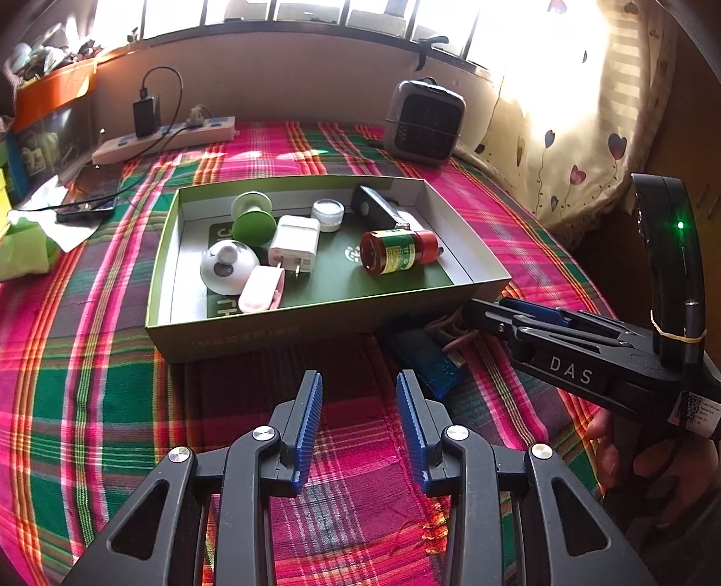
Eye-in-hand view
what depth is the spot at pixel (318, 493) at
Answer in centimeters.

about 10.9 centimeters

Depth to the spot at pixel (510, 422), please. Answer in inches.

about 6.0 inches

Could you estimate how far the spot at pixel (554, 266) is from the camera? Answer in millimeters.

about 304 millimeters

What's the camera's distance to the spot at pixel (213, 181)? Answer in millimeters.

about 268 millimeters

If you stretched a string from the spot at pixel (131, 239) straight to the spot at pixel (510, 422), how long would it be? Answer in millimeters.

about 327 millimeters

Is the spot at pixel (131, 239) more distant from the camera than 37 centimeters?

no

